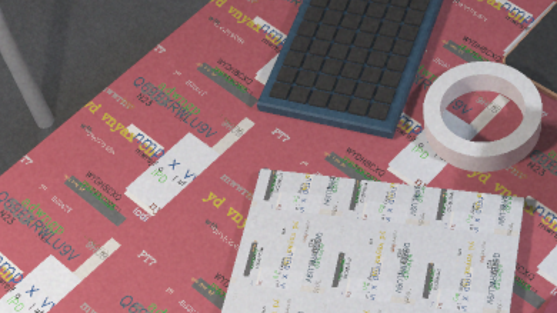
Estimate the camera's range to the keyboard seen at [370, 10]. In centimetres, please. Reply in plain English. The keyboard seen at [370, 10] sits about 117.6 centimetres away.
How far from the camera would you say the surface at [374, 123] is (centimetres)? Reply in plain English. 110.3 centimetres from the camera.
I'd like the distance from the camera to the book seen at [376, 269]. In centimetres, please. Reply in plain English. 102.3 centimetres from the camera.
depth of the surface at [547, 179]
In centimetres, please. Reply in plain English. 106.1 centimetres from the camera.
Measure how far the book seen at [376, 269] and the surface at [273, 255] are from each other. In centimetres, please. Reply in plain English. About 8.9 centimetres.
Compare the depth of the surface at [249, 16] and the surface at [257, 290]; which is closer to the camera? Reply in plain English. The surface at [257, 290] is the nearer one.
